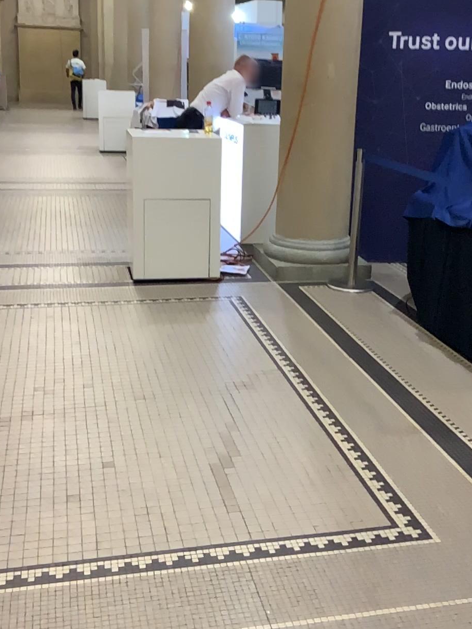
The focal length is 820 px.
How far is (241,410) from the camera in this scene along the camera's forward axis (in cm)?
355

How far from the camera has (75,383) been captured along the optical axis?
12.4 ft

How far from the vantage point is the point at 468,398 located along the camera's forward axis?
371cm

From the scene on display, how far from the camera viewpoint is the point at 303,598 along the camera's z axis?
92.1 inches

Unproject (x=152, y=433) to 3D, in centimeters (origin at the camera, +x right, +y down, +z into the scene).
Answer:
(-33, 47, 332)

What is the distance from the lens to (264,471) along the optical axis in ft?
9.96

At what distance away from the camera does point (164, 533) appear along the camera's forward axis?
8.66ft

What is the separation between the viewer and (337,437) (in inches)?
130

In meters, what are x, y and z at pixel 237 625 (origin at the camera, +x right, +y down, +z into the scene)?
(0.01, 0.82, 2.22)

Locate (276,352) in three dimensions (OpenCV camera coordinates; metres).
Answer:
(0.21, 0.19, 4.22)

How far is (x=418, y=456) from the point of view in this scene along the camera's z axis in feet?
10.4

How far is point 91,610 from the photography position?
2.28 metres
